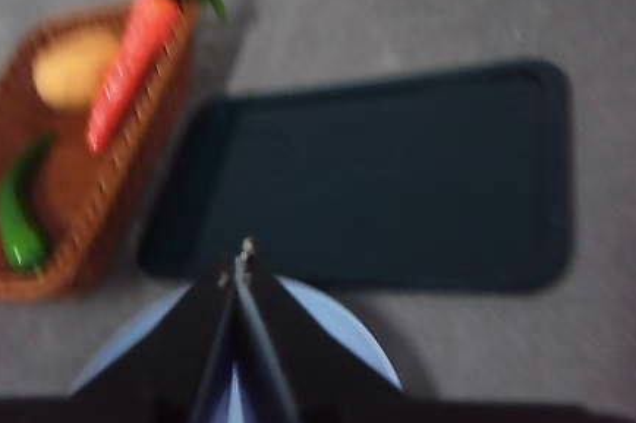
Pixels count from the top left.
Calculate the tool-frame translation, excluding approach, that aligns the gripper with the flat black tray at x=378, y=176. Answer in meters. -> The alignment correction needed for the flat black tray at x=378, y=176 in the gripper's frame is 0.089 meters to the right and 0.093 meters down.
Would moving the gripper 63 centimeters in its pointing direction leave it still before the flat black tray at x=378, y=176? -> No
